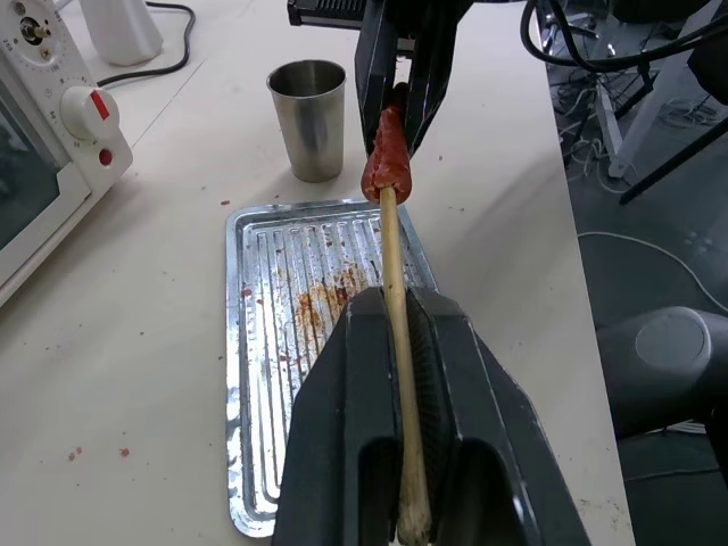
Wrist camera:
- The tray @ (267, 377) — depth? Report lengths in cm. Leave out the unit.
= 25.7
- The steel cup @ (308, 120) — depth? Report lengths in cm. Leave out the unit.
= 33.8
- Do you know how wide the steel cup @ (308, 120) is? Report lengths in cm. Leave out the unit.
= 5.1
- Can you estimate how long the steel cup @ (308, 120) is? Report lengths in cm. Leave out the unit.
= 9.6
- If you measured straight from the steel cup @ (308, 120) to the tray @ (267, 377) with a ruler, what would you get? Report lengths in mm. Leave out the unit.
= 195
